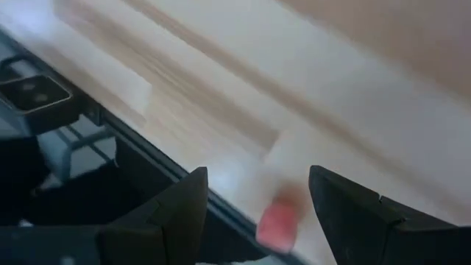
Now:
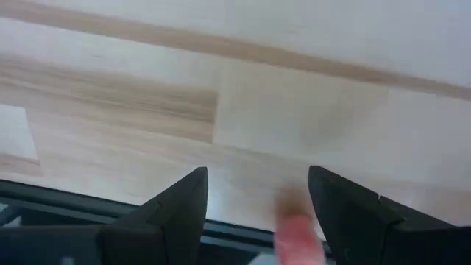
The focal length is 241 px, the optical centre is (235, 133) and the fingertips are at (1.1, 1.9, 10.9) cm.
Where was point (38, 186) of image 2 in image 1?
[137, 133]
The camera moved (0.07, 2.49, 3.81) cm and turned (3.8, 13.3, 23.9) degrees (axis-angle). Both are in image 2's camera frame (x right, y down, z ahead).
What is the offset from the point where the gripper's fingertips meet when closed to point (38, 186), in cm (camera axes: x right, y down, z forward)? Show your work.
Same point in image 1: (137, 133)
Lens distortion: small
With the camera's turn undone = (137, 133) rotated by (-3.8, -13.3, -23.9) degrees = (78, 208)
Shift in x = 78 - 38 = 40 px
Pixels from centre = 78 - 235 = -157 px
Depth = (focal length · move right - pixels from centre · move ahead) / shift = (241 · 0.07 - (-157) · 3.81) / 40 = (16.87 - (-598.17)) / 40 = 615.04 / 40 = 15.4 cm
Right of the camera ≈ -12.8 cm
Down from the camera ≈ 3.4 cm
From the fingertips = (right, down, depth) - fingertips = (-12.8, 3.4, 15.4) - (1.1, 1.9, 10.9) = (-13.9, 1.5, 4.5) cm
Would the fingertips close on that exact spot? no
